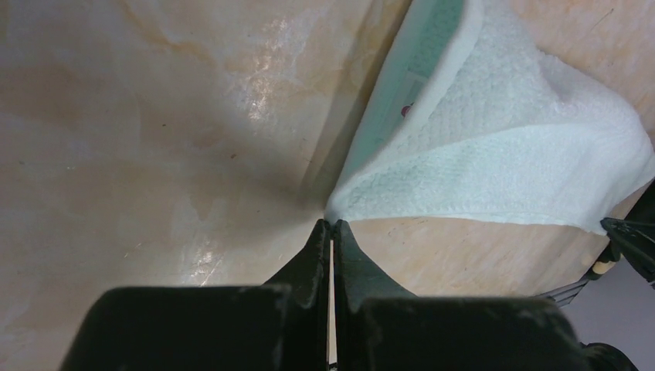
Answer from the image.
- the spot at (71, 239) depth from viewpoint: 103mm
- the spot at (105, 233) depth from viewpoint: 108mm
- the spot at (260, 68) depth from viewpoint: 106mm
